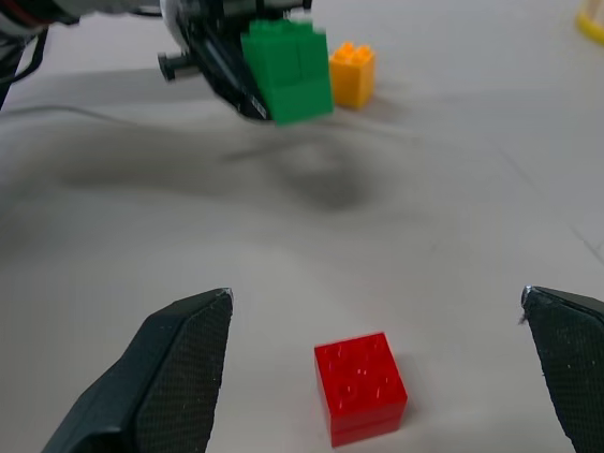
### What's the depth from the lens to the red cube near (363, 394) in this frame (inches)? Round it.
Around 6 in.

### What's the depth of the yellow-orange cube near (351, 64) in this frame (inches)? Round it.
Around 13 in.

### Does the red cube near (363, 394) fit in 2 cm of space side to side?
No

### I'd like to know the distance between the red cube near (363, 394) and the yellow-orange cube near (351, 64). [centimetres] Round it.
It's about 27 cm.

